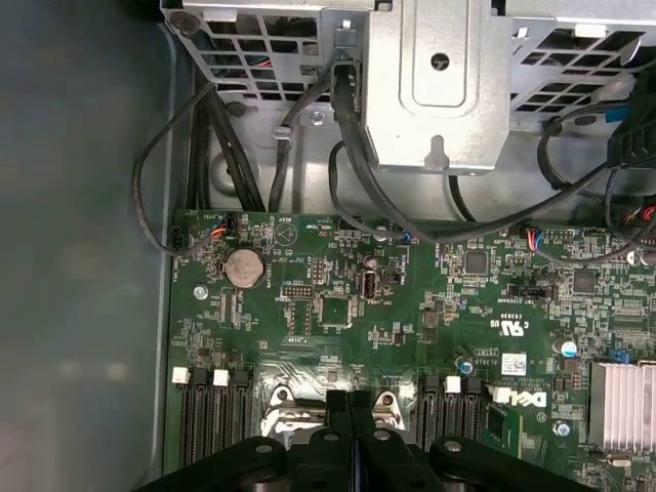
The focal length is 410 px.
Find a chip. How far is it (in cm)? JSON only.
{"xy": [584, 284], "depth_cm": 21.4}
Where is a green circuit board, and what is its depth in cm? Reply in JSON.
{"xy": [346, 310], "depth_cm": 21.6}
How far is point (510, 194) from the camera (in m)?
0.230
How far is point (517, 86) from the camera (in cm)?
19.2
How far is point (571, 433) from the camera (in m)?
0.214
